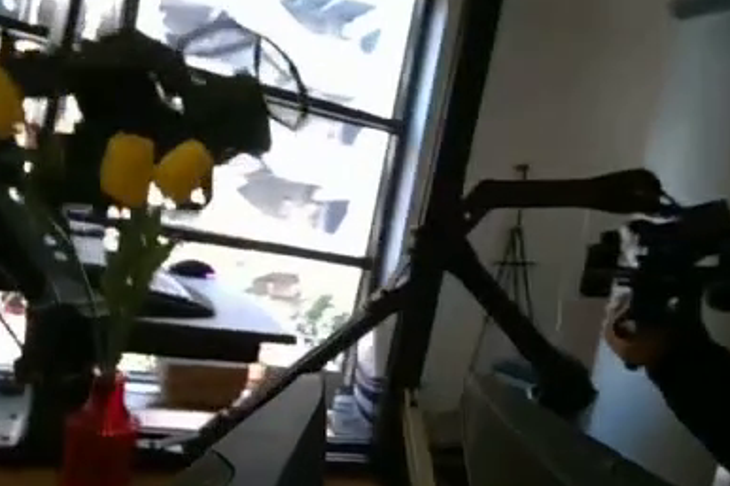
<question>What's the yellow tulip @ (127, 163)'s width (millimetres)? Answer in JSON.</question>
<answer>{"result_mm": 39}</answer>
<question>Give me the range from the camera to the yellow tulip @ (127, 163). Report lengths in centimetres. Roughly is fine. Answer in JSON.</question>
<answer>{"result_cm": 44}</answer>
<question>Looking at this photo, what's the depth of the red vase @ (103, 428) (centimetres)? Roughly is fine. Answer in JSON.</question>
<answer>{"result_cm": 50}</answer>
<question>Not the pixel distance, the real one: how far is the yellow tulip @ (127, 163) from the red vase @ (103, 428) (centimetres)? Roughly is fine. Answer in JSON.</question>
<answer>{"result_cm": 22}</answer>
